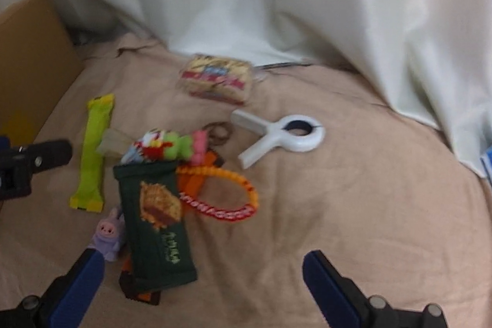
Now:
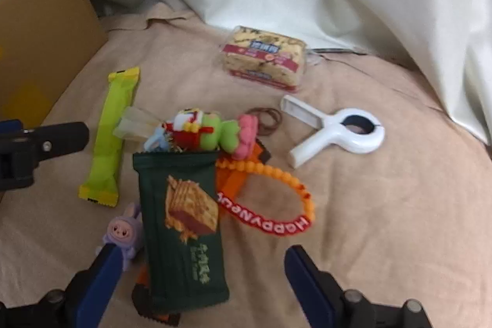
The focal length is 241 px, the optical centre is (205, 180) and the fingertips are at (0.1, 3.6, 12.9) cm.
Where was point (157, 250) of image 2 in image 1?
[136, 241]
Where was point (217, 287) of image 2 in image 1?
[187, 267]
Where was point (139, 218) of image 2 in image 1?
[121, 218]
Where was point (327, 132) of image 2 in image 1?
[270, 137]
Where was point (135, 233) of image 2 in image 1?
[118, 230]
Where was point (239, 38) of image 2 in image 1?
[195, 65]
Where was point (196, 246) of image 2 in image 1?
[166, 234]
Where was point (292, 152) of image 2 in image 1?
[240, 156]
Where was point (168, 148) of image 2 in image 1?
[140, 161]
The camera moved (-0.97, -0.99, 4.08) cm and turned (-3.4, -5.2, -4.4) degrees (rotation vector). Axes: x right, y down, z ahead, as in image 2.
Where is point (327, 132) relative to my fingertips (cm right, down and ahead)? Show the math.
Match in image 1: (270, 137)
Lens distortion: too large to triangulate
Depth ≈ 16.0 cm
Right of the camera ≈ 9.1 cm
Down from the camera ≈ -3.5 cm
From the fingertips = (right, down, depth) - fingertips = (9.1, -3.5, 16.0) - (0.1, 3.6, 12.9) = (9.0, -7.1, 3.1) cm
Between the fingers? no
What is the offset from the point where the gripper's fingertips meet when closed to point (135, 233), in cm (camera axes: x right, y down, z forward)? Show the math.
Match in image 1: (118, 230)
Lens distortion: small
Corrected for the turn = (118, 230) rotated by (3.4, 5.2, 4.4) degrees = (140, 208)
Parallax in y = 208 - 233 = -25 px
Pixels from centre = 208 - 180 = 28 px
Depth = (focal length * move down - pixels from centre * move ahead) / parallax = (241 * (-0.99) - 28 * 4.08) / (-25) = (-238.59 - 114.24) / (-25) = -352.83 / (-25) = 14.1 cm
Right of the camera ≈ -4.3 cm
Down from the camera ≈ 3.3 cm
From the fingertips = (right, down, depth) - fingertips = (-4.3, 3.3, 14.1) - (0.1, 3.6, 12.9) = (-4.4, -0.3, 1.2) cm
Between the fingers? maybe
